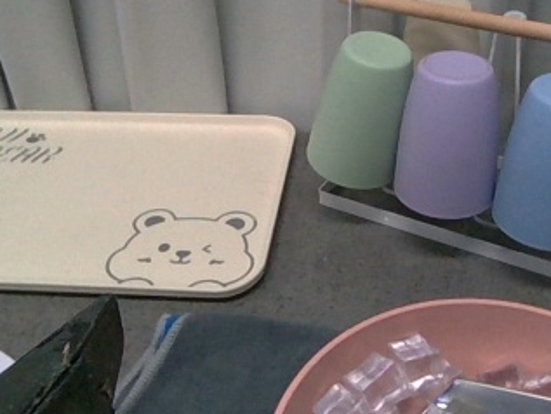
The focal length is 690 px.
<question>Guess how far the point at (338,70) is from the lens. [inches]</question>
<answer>20.1</answer>
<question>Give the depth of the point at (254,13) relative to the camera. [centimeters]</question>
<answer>67.3</answer>
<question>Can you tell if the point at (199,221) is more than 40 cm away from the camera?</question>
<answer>yep</answer>
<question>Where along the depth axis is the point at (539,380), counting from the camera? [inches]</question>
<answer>14.0</answer>
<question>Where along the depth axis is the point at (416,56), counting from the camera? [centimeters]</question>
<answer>55.3</answer>
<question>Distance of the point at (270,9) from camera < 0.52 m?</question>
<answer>nope</answer>
